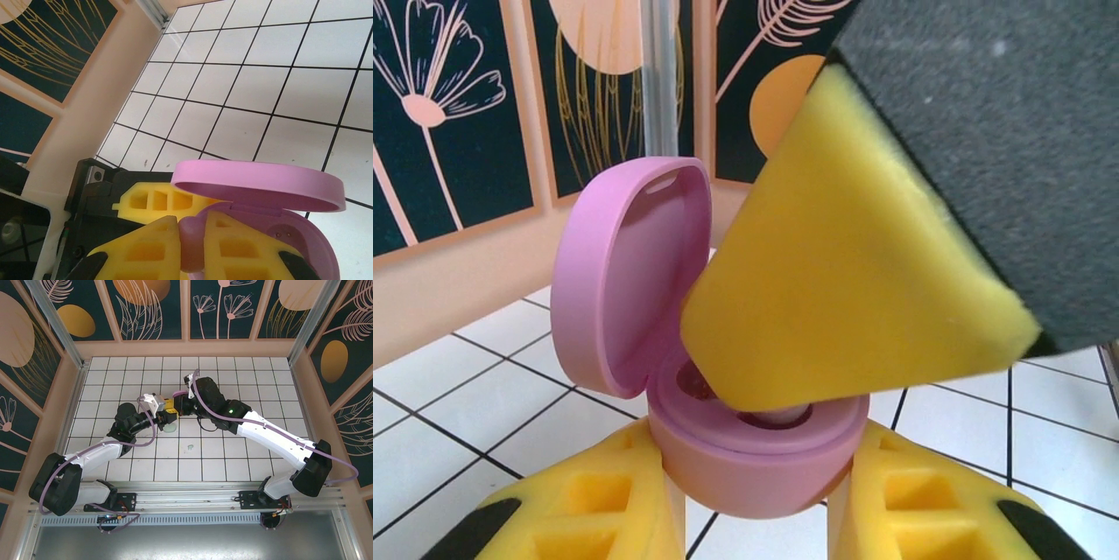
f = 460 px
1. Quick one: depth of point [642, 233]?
0.095 m
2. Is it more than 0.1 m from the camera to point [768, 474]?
No
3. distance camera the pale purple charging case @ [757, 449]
0.068 m
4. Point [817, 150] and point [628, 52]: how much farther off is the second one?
0.684 m
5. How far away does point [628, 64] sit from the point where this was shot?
0.734 m
